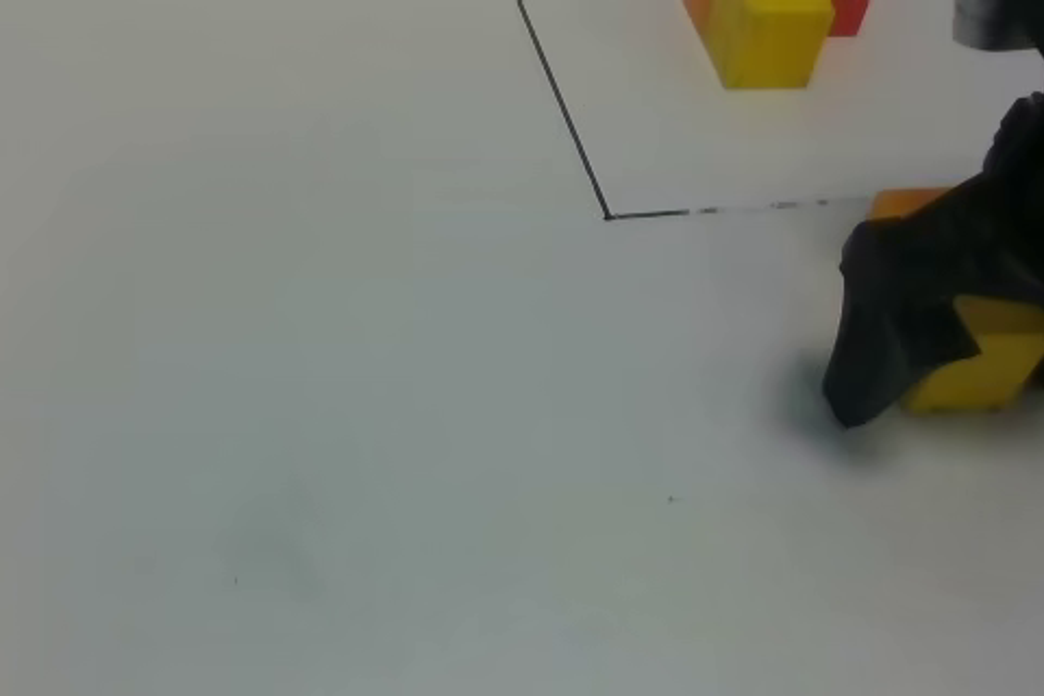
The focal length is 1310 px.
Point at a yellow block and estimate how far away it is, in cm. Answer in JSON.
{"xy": [764, 42], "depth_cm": 58.7}
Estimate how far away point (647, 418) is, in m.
0.474
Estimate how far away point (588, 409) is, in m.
0.475
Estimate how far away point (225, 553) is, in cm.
42.2
